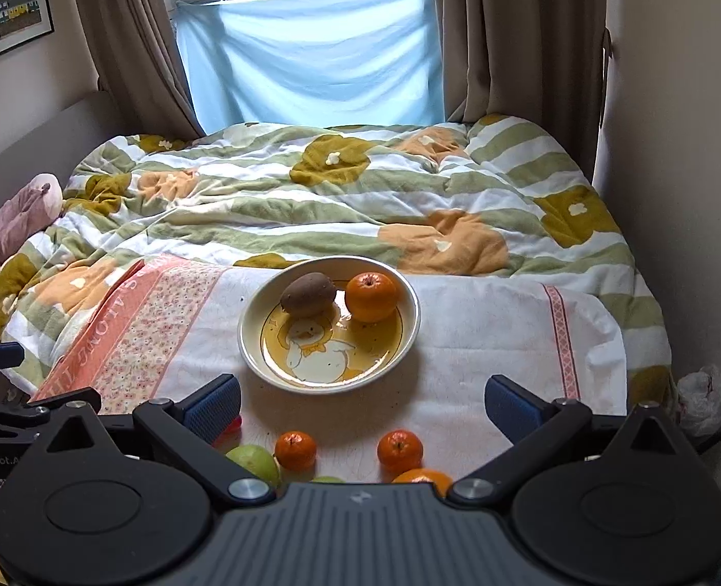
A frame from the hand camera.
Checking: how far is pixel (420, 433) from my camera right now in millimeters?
About 332 millimetres.
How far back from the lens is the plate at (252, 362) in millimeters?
About 366 millimetres.
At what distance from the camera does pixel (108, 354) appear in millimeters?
About 432 millimetres.
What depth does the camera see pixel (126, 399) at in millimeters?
About 380 millimetres.
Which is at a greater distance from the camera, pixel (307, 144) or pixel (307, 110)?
Pixel (307, 110).
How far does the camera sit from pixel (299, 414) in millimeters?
About 357 millimetres.
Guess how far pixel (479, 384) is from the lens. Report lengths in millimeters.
About 361 millimetres.
